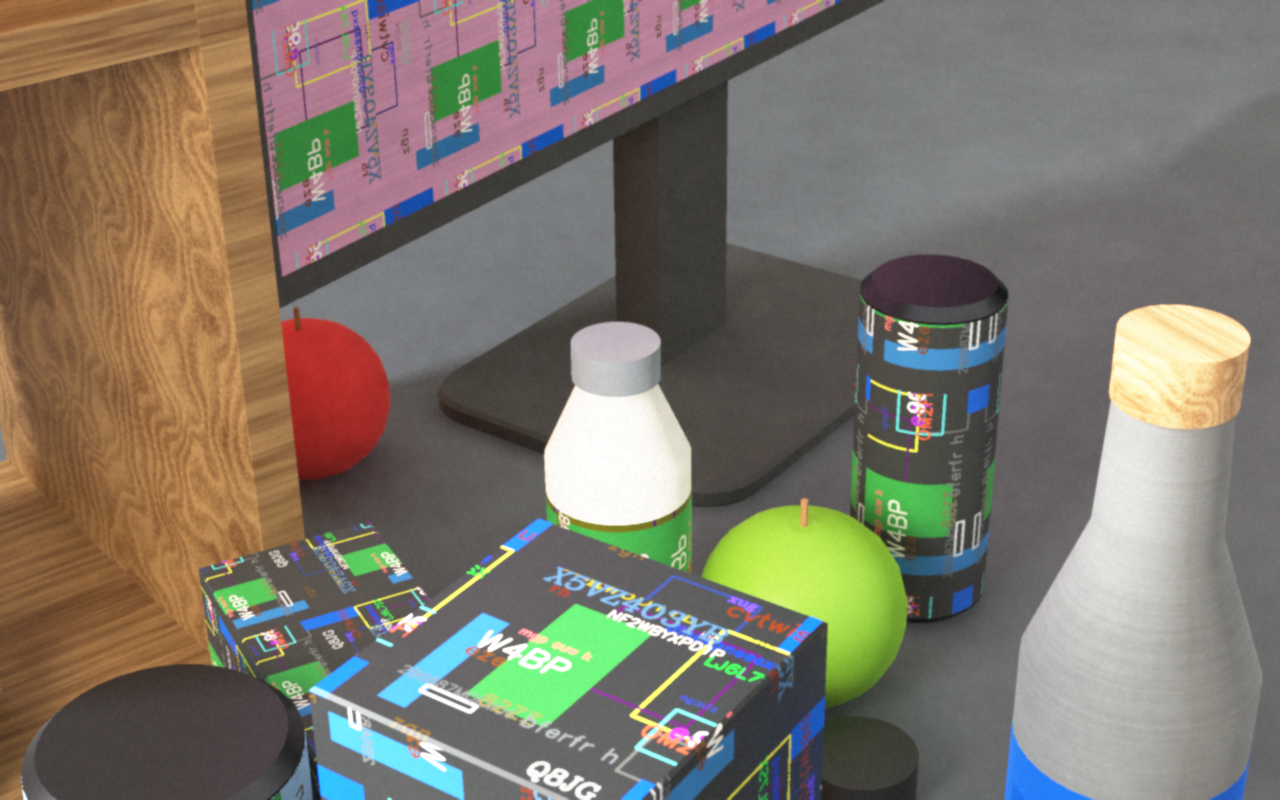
Is the spot at pixel (x=611, y=742) less than 80 centimeters away from where the picture was taken?
1) Yes 2) No
Answer: 1)
Can you measure the cap at (x=868, y=761) to the bottle at (x=1148, y=591)?
1) 20.5 centimeters 2) 81.8 centimeters 3) 41.0 centimeters 4) 10.3 centimeters
Answer: 1)
Kindly provide the distance between the monitor at (x=518, y=107) and the spot at pixel (x=540, y=753).
1) 23.1 centimeters 2) 43.6 centimeters
Answer: 2)
Camera-to-monitor at (x=518, y=107) range?
1) 76.4 centimeters 2) 163.6 centimeters 3) 751.2 centimeters 4) 350.6 centimeters
Answer: 1)
